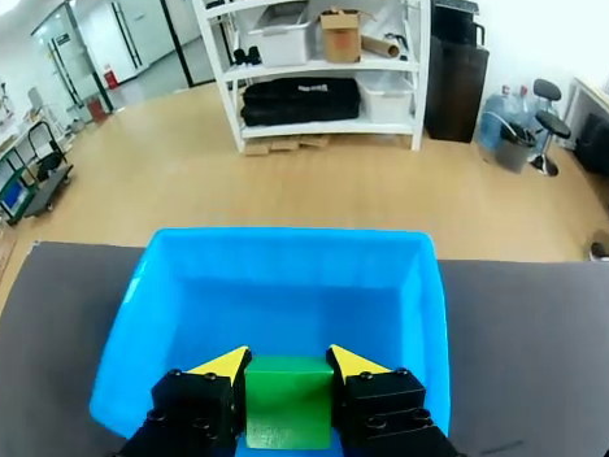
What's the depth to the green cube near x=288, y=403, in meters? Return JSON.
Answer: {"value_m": 0.081}
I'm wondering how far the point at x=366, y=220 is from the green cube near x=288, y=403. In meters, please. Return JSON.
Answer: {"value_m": 1.190}
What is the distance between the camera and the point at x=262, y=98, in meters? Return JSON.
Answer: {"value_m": 1.517}
